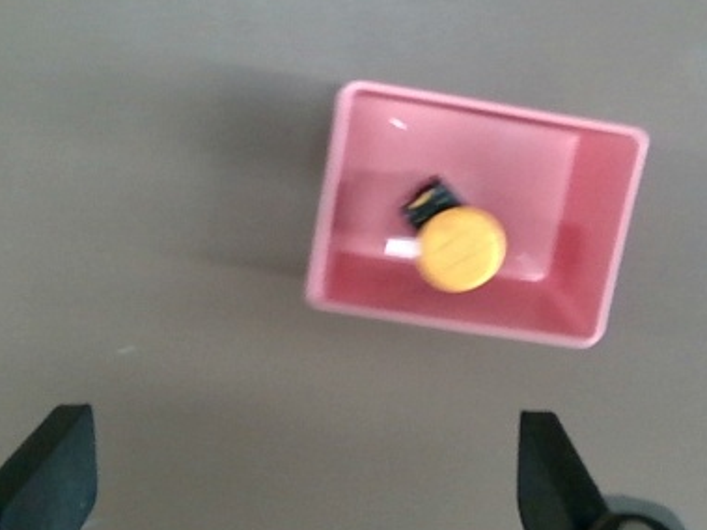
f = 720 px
Q: Left or right in the image: which way should the pink bin at (556, 176) be moved to line up with the gripper?
A: left
Q: Would moving right or moving left take the gripper away from the yellow button?
A: left
Q: In the photo, which way is away from the pink bin at (556, 176) for the gripper, vertically speaking?
A: down
